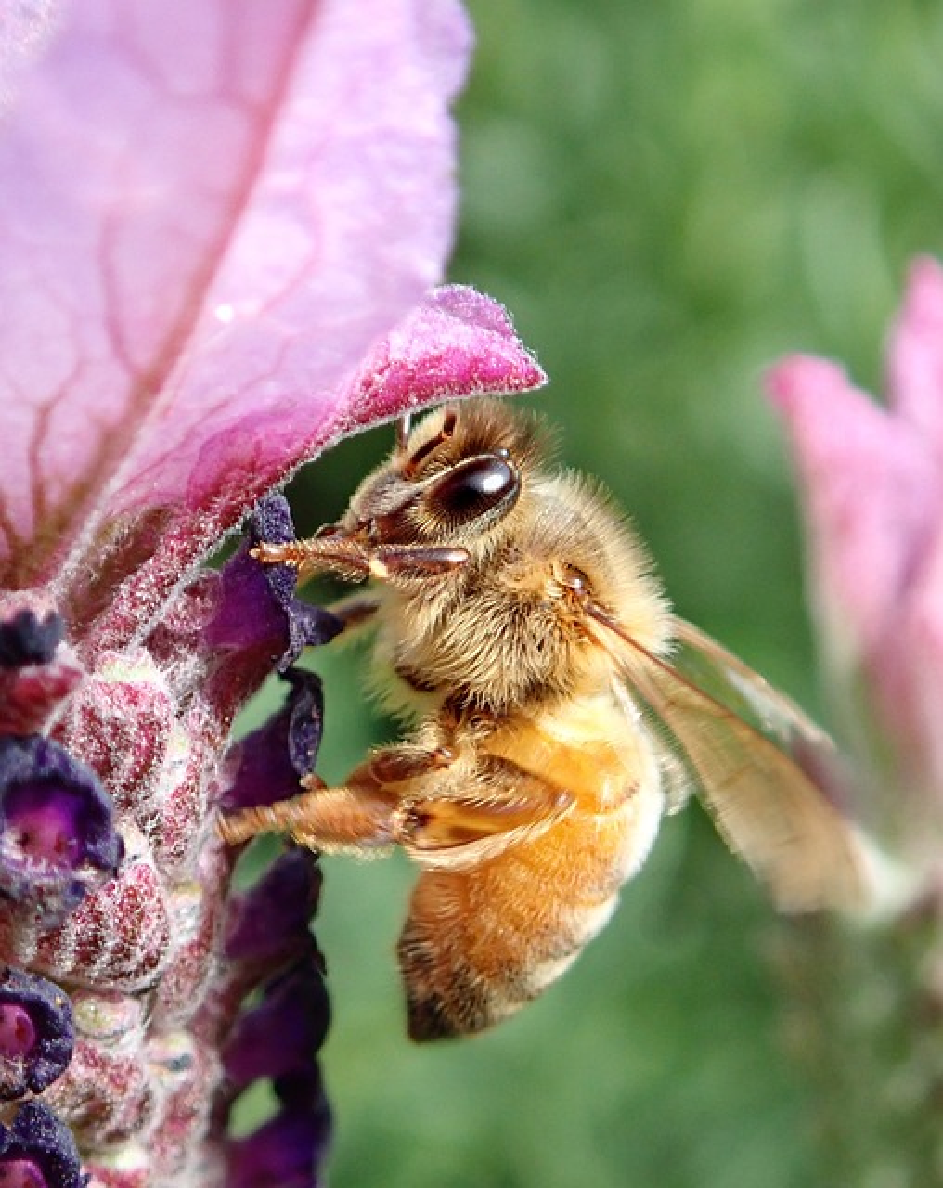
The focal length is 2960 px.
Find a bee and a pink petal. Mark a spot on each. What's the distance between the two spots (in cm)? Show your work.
Bee: at (539, 717), depth ≈ 6.1 cm
Pink petal: at (372, 394), depth ≈ 5.1 cm
Offset across the image ≈ 0.7 cm
Depth offset = 6.1 - 5.1 = 1.0 cm
Straight-line distance = √(offset across the image² + depth offset²) = √(0.7² + 1.0²) = 1.2 cm
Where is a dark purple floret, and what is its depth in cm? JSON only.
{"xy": [268, 596], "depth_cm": 5.3}
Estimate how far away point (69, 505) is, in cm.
4.8
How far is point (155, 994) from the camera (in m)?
0.052
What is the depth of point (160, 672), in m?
0.051
